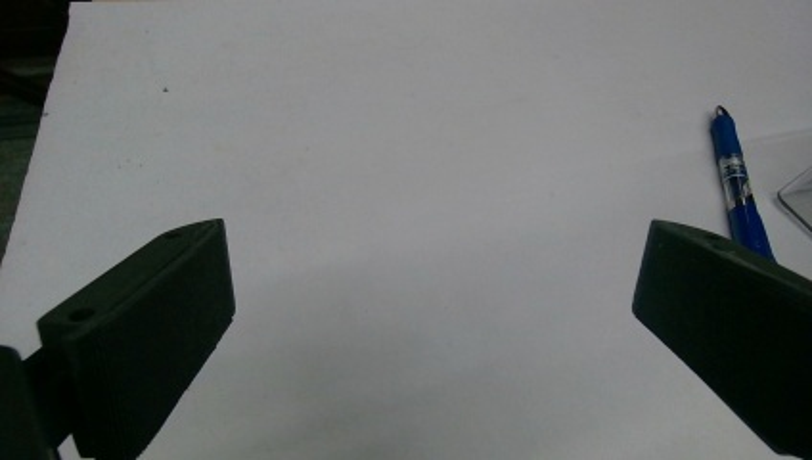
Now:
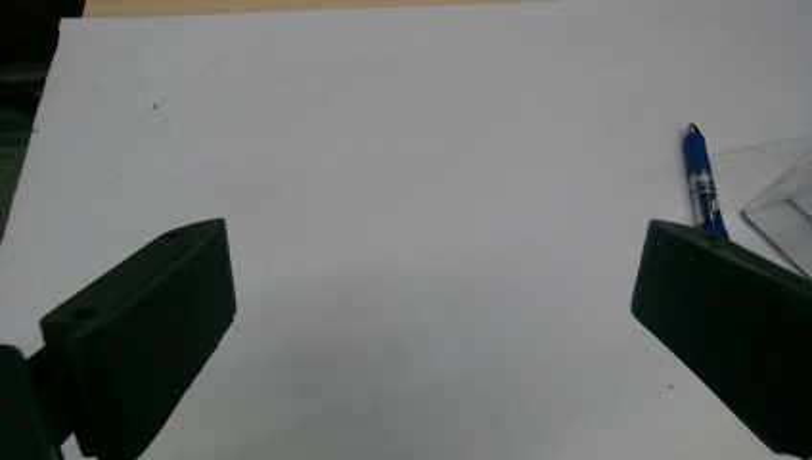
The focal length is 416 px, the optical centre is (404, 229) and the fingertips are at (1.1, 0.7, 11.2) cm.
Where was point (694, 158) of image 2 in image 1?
[722, 142]
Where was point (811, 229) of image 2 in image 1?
out of view
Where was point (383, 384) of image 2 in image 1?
[395, 380]
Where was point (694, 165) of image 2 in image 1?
[723, 149]
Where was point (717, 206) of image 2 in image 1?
[749, 190]
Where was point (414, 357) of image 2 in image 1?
[427, 352]
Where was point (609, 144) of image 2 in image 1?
[633, 128]
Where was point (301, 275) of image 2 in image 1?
[314, 261]
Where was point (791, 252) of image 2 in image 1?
out of view
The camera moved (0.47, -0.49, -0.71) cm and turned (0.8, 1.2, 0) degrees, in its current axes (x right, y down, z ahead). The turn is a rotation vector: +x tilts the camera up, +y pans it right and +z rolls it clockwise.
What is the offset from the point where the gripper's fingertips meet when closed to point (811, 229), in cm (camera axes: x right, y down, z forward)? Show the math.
Same point in image 1: out of view, so can't triangulate
Estimated depth ≈ 24.6 cm
Right of the camera ≈ 24.3 cm
Down from the camera ≈ 0.0 cm
From the fingertips = (right, down, depth) - fingertips = (24.3, 0.0, 24.6) - (1.1, 0.7, 11.2) = (23.2, -0.7, 13.4) cm
Between the fingers? no
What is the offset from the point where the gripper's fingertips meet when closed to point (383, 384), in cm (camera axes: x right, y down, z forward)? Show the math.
Same point in image 1: (395, 380)
Lens distortion: small
Corrected for the turn = (395, 380) rotated by (-0.8, -1.2, 0) degrees = (386, 387)
Disparity in x = 386 - 383 = 3 px, too small to triangulate
Estimated depth ≈ 16.6 cm
Right of the camera = (x - centre x) * depth / focal length = (383 - 404) * 16.6 / 416 = -0.8 cm
Down from the camera = (y - centre y) * depth / focal length = (384 - 229) * 16.6 / 416 = 6.2 cm
From the fingertips = (right, down, depth) - fingertips = (-0.8, 6.2, 16.6) - (1.1, 0.7, 11.2) = (-1.9, 5.5, 5.4) cm
Between the fingers? no
